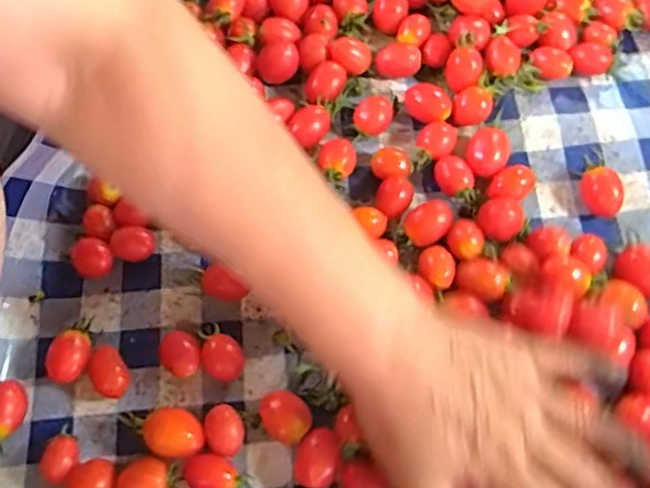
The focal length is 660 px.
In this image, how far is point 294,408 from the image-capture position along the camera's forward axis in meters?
0.365

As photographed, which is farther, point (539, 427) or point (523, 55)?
point (523, 55)

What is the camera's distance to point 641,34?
0.482 m

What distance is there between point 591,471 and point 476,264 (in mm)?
128

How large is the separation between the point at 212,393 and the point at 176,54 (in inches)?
8.23

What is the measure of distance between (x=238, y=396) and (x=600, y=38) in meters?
0.348

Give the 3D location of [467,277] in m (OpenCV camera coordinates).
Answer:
(0.085, 0.020, 0.395)

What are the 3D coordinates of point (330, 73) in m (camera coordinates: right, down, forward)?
(0.004, -0.117, 0.454)

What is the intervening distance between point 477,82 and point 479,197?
0.086 m

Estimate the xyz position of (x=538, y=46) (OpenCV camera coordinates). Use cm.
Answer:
(15.0, -13.9, 46.4)

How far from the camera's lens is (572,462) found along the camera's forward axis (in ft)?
1.090

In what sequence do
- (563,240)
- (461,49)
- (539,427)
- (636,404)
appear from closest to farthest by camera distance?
(539,427) → (636,404) → (563,240) → (461,49)

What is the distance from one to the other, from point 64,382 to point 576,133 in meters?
0.363

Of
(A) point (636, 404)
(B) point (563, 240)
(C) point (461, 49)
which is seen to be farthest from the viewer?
(C) point (461, 49)

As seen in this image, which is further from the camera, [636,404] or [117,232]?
[117,232]

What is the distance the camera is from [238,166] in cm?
27.4

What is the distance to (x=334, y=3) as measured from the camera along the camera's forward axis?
0.484 m

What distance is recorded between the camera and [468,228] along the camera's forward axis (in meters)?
0.403

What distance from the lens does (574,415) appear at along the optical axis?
34.2 cm

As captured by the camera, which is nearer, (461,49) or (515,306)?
(515,306)

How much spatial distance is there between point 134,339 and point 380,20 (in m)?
0.282

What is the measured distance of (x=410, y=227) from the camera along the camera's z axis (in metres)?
0.413

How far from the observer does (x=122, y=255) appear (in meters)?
0.408
